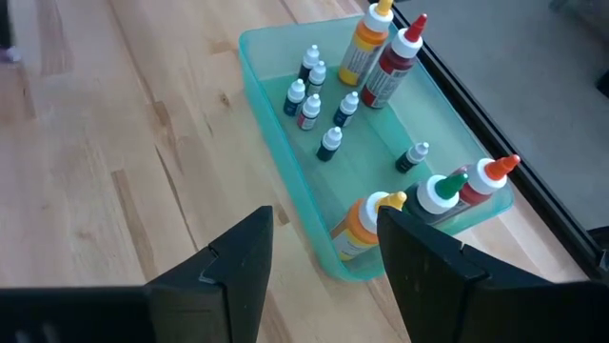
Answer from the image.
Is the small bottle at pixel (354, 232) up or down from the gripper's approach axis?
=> down
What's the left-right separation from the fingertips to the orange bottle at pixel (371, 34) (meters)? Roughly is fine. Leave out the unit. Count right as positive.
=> 0.06
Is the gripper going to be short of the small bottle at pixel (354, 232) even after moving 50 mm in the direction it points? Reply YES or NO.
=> YES
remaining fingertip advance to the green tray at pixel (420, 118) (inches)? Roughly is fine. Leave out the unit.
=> 11
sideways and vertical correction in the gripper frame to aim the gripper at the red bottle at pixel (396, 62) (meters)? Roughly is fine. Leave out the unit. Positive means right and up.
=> 0.08, 0.05
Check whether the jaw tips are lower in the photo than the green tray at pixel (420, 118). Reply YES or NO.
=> YES
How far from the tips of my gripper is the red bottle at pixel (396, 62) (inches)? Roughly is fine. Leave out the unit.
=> 10
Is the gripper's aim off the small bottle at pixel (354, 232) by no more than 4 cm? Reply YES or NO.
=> NO
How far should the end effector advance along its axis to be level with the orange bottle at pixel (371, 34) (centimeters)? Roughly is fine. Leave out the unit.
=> 25
